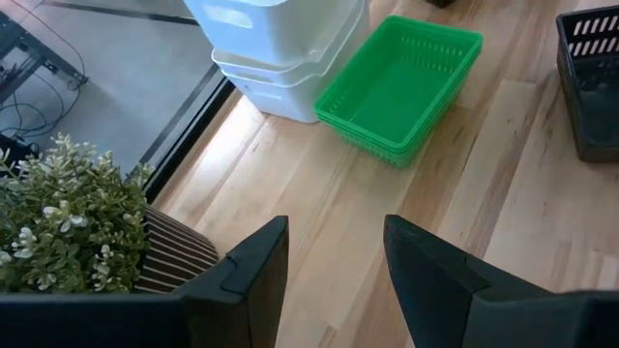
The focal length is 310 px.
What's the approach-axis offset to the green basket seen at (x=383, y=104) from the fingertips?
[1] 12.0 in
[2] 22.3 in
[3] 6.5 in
1
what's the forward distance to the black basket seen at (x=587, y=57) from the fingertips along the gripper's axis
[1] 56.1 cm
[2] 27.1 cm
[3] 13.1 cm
2
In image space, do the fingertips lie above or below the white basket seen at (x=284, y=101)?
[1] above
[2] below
2
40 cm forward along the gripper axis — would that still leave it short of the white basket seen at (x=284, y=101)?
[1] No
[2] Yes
1
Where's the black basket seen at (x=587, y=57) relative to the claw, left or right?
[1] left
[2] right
2
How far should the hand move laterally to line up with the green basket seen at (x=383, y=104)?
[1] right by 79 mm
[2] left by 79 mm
1
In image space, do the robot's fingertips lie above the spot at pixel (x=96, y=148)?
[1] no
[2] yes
1
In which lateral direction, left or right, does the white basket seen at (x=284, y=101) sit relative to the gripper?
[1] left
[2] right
1
